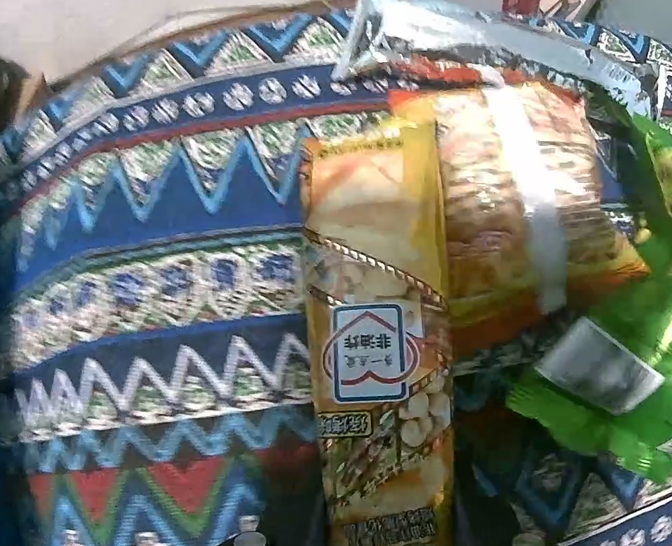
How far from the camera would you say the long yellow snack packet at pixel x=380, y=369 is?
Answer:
88mm
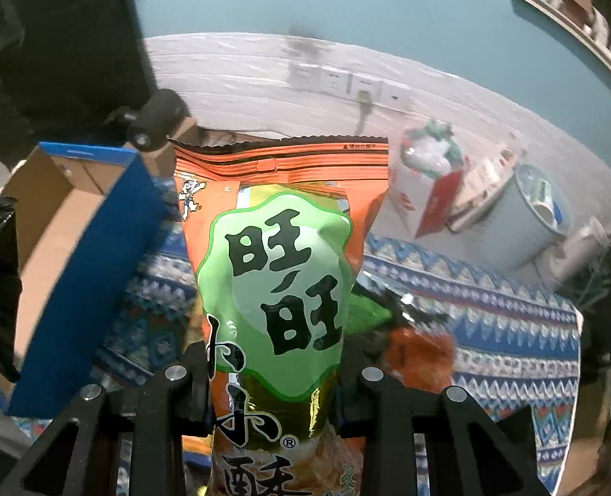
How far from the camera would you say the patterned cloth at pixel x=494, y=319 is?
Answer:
298mm
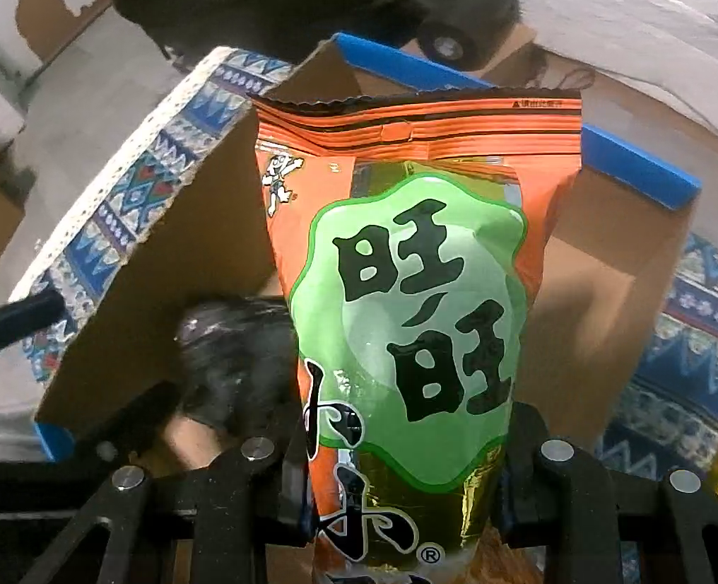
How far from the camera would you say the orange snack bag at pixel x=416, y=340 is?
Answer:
75mm
